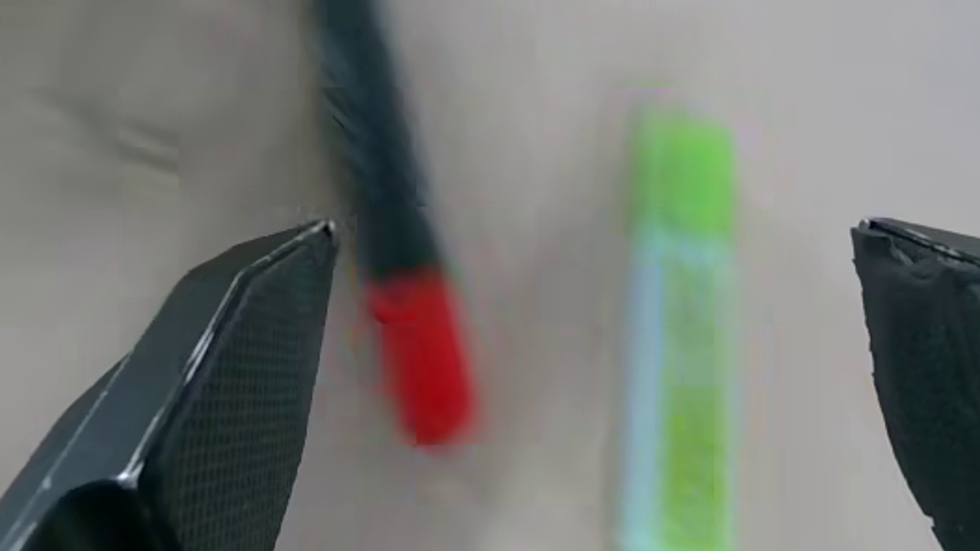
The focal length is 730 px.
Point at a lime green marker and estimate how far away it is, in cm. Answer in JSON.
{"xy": [677, 492], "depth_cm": 16.0}
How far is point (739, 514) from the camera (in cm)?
16.0
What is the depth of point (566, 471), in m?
0.155
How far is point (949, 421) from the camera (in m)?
0.075
